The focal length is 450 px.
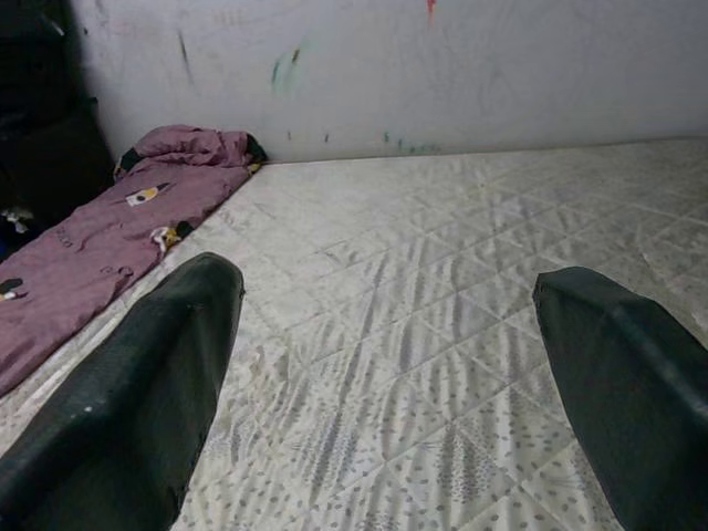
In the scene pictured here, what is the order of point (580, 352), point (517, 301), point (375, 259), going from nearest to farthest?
point (580, 352)
point (517, 301)
point (375, 259)

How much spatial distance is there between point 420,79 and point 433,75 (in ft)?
0.111

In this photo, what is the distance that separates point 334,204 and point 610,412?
105.3cm

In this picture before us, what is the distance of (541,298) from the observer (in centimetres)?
10.3

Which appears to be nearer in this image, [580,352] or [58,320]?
[580,352]

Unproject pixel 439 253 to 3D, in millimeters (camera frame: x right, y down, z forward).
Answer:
(163, -17, 858)

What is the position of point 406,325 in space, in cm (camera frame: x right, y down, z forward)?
(8.2, 9.8, 70.1)

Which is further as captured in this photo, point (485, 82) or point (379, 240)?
point (485, 82)

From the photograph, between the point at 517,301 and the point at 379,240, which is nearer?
the point at 517,301

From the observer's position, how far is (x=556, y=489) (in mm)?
460

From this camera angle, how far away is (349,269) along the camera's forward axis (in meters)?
0.857

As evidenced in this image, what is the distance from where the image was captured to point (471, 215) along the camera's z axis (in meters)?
0.970

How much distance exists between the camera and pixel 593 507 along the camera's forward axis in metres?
0.441

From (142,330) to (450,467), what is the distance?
1.636ft

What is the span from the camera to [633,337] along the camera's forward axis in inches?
2.75

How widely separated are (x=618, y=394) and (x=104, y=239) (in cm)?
120.4

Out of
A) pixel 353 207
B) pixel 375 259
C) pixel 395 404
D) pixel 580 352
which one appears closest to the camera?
pixel 580 352

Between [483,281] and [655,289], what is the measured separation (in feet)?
0.839

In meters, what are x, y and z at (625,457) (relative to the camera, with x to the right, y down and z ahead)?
(0.044, 0.031, 0.073)

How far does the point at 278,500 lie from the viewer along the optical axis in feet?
1.612

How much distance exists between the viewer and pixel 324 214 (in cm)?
107.8

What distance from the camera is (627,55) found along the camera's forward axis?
108.4 centimetres
